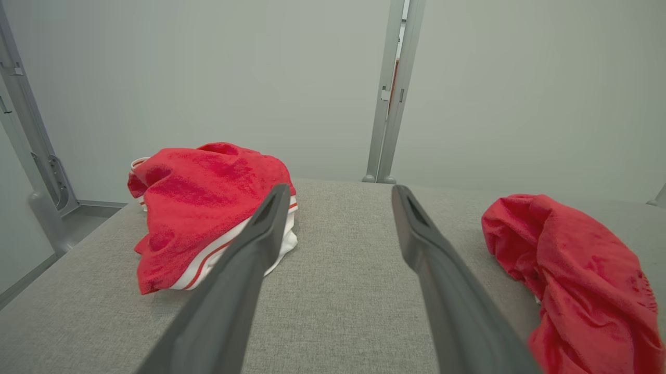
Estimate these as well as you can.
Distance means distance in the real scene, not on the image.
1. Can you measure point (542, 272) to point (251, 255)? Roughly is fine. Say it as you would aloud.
Twenty-seven centimetres.
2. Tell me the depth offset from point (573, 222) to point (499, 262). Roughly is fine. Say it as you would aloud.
Seven centimetres.
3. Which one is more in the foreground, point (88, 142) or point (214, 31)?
Point (214, 31).
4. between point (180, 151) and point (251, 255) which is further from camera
Point (180, 151).
